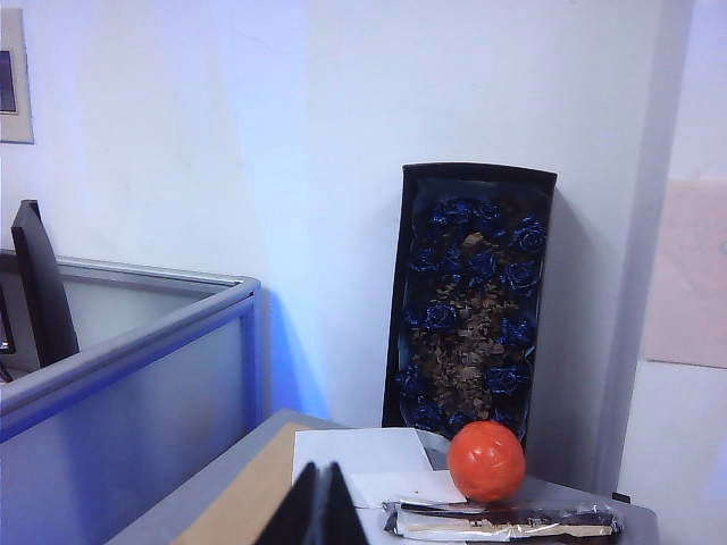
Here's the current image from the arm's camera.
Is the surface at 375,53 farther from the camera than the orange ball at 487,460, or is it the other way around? The surface at 375,53
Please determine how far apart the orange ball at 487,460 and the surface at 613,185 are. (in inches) 18.5in
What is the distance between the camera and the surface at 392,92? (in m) 0.831m
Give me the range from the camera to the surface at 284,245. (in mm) 957mm
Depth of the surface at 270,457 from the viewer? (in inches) 22.8in
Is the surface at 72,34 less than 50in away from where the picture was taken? Yes
